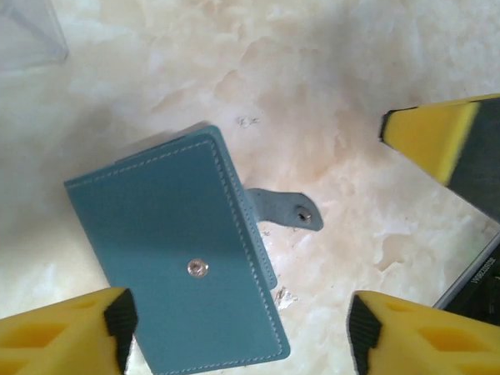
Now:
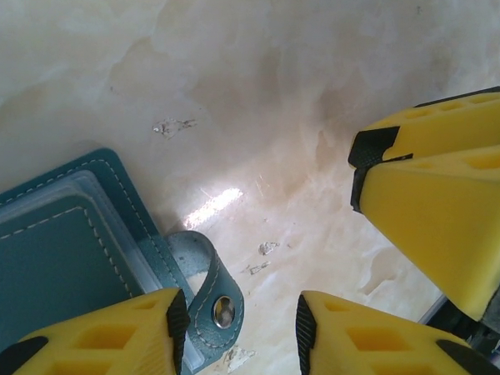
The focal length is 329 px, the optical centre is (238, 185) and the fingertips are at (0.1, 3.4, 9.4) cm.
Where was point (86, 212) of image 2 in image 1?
[213, 145]
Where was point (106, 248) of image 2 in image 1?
[221, 171]
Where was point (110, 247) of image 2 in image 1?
[224, 171]
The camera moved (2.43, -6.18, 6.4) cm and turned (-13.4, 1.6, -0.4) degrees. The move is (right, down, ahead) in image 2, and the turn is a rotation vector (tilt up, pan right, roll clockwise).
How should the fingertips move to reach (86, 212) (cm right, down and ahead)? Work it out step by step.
In image 1: (213, 145)
Lens distortion: small
Without the rotation = (213, 145) rotated by (13.4, -1.6, 0.4) degrees = (203, 63)
Shift in y = 63 - 212 = -149 px
Pixels from centre = 63 - 185 = -122 px
Depth = (focal length × move down - pixels from centre × move ahead) / shift = (329 × (-6.18) - (-122) × 6.4) / (-149) = (-2033.22 - (-780.8)) / (-149) = -1252.42 / (-149) = 8.4 cm
Right of the camera = (x - centre x) × depth / focal length = (86 - 238) × 8.4 / 329 = -3.9 cm
Down from the camera = (y - centre y) × depth / focal length = (212 - 185) × 8.4 / 329 = 0.7 cm
From the fingertips = (right, down, depth) - fingertips = (-3.9, 0.7, 8.4) - (0.1, 3.4, 9.4) = (-4.0, -2.7, -1.0) cm
Between the fingers? no
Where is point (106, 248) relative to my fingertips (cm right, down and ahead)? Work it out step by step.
In image 1: (221, 171)
Lens distortion: small
Without the rotation = (221, 171) rotated by (13.4, -1.6, 0.4) degrees = (211, 91)
Shift in y = 91 - 248 = -157 px
Pixels from centre = 91 - 185 = -94 px
Depth = (focal length × move down - pixels from centre × move ahead) / shift = (329 × (-6.18) - (-94) × 6.4) / (-157) = (-2033.22 - (-601.6)) / (-157) = -1431.62 / (-157) = 9.1 cm
Right of the camera = (x - centre x) × depth / focal length = (106 - 238) × 9.1 / 329 = -3.7 cm
Down from the camera = (y - centre y) × depth / focal length = (248 - 185) × 9.1 / 329 = 1.7 cm
From the fingertips = (right, down, depth) - fingertips = (-3.7, 1.7, 9.1) - (0.1, 3.4, 9.4) = (-3.8, -1.7, -0.3) cm
Between the fingers? maybe
